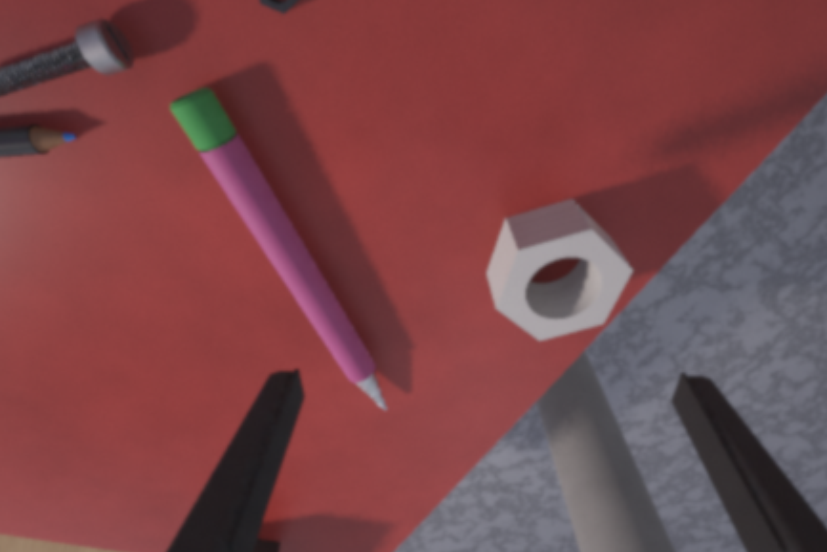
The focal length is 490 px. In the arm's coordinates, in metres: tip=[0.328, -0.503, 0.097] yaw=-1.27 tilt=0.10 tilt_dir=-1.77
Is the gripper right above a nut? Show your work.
Nut: pixel (564, 295)
Going straight down, the gripper lands at: (461, 248)
Offset right in the image ≈ 0.036 m
Offset up in the image ≈ -0.015 m
Image right, in the arm's axes = (cos(yaw), sin(yaw)) = (cos(-1.27), sin(-1.27)) = (0.296, -0.955)
Image up, in the arm's axes = (-sin(yaw), cos(yaw)) = (0.955, 0.296)
Move = offset right × image right + offset up × image up = 0.036 × (0.296, -0.955) + (-0.015) × (0.955, 0.296) = (-0.004, -0.039) m
Goal = tip + move = (0.328, -0.503) + (-0.004, -0.039) = (0.324, -0.542) m
Distance to move = √((-0.004)² + (-0.039)²) = 0.039 m
Lined up (within 0.02 m)? 0.039 ≥ 0.02, so no
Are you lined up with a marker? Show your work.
Marker: pixel (274, 232)
Going straight down, the gripper lands at: (461, 248)
Offset right in the image ≈ -0.057 m
Offset up in the image ≈ 0.016 m
Image right, in the arm's axes = (cos(yaw), sin(yaw)) = (cos(-1.27), sin(-1.27)) = (0.296, -0.955)
Image up, in the arm's axes = (-sin(yaw), cos(yaw)) = (0.955, 0.296)
Move = offset right × image right + offset up × image up = -0.057 × (0.296, -0.955) + 0.016 × (0.955, 0.296) = (-0.002, 0.059) m
Goal = tip + move = (0.328, -0.503) + (-0.002, 0.059) = (0.326, -0.444) m
Distance to move = √((-0.002)² + 0.059²) = 0.059 m
Lined up (within 0.02 m)? 0.059 ≥ 0.02, so no
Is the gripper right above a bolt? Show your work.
Bolt: pixel (88, 50)
Going straight down, the gripper lands at: (461, 248)
Offset right in the image ≈ -0.089 m
Offset up in the image ≈ 0.065 m
Image right, in the arm's axes = (cos(yaw), sin(yaw)) = (cos(-1.27), sin(-1.27)) = (0.296, -0.955)
Image up, in the arm's axes = (-sin(yaw), cos(yaw)) = (0.955, 0.296)
Move = offset right × image right + offset up × image up = -0.089 × (0.296, -0.955) + 0.065 × (0.955, 0.296) = (0.036, 0.104) m
Goal = tip + move = (0.328, -0.503) + (0.036, 0.104) = (0.364, -0.399) m
Distance to move = √(0.036² + 0.104²) = 0.110 m
Lined up (within 0.02 m)? 0.110 ≥ 0.02, so no
